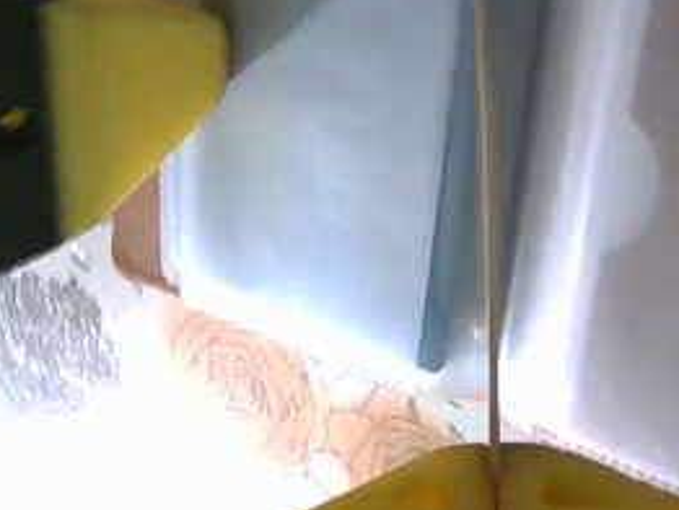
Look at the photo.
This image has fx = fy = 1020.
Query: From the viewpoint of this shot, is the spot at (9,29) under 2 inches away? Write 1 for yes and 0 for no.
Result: 0
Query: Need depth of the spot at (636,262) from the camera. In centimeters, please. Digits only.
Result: 14.7
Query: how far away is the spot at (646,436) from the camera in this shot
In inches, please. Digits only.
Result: 6.2
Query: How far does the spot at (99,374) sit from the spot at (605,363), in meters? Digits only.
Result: 0.132
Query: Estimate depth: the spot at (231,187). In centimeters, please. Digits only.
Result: 18.2
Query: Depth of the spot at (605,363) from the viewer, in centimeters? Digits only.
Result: 15.7
